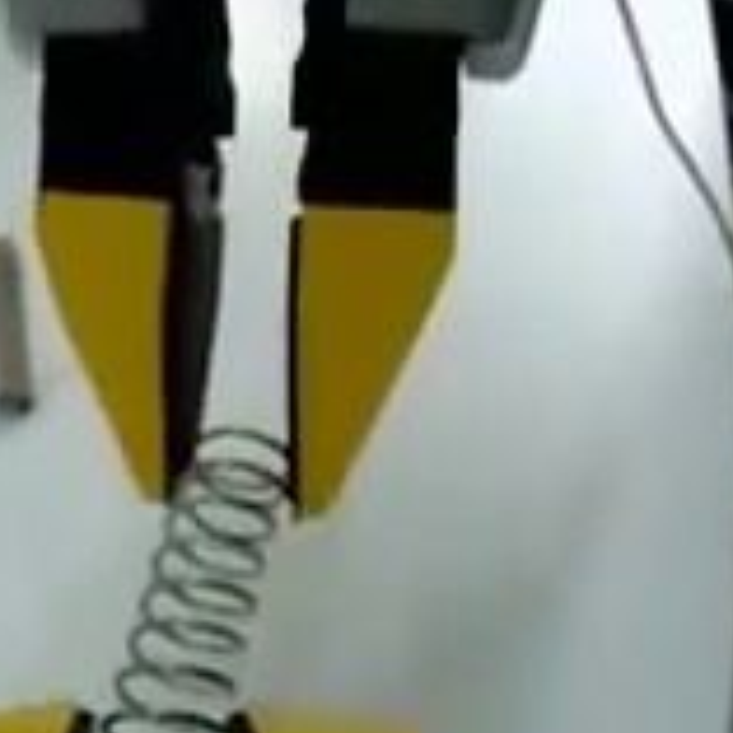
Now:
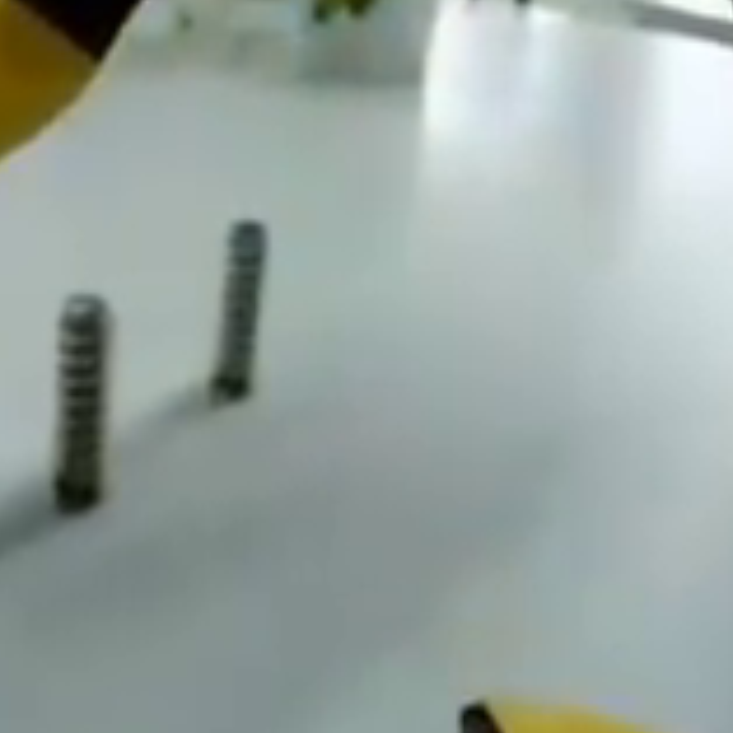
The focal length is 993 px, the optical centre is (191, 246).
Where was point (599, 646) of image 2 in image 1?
[417, 626]
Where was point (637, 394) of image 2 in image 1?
[445, 335]
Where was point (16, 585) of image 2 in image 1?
out of view
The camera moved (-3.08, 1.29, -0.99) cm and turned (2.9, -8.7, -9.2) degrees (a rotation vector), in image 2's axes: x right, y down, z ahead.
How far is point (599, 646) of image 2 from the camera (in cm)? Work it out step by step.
Same point in image 1: (417, 626)
Lens distortion: too large to triangulate
Depth by eye ≈ 21.7 cm
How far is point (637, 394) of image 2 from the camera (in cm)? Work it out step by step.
Same point in image 1: (445, 335)
Lens distortion: too large to triangulate
Depth by eye ≈ 34.7 cm
